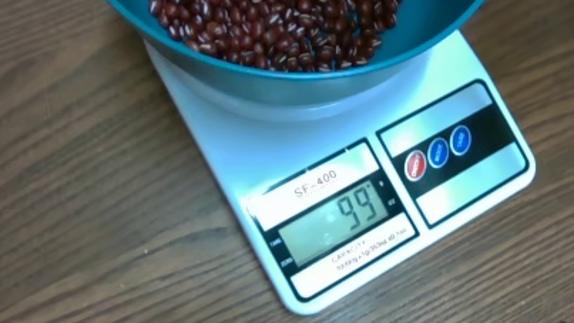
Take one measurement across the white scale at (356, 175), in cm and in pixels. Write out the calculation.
Physical size ≈ 15.0 cm
Edge pixels: (221, 185), (471, 50)
Size in the image = √((471 - 221)² + (185 - 50)²) = 284 px
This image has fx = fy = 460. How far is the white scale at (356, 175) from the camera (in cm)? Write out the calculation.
Distance from the camera = focal length · physical size / size in the image = 460 · 15.0 / 284 = 24.3 cm
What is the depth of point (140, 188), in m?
0.234
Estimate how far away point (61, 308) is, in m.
0.218
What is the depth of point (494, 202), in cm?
23.9
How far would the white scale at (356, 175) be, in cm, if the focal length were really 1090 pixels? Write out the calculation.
Distance from the camera = focal length · physical size / size in the image = 1090 · 15.0 / 284 = 57.6 cm
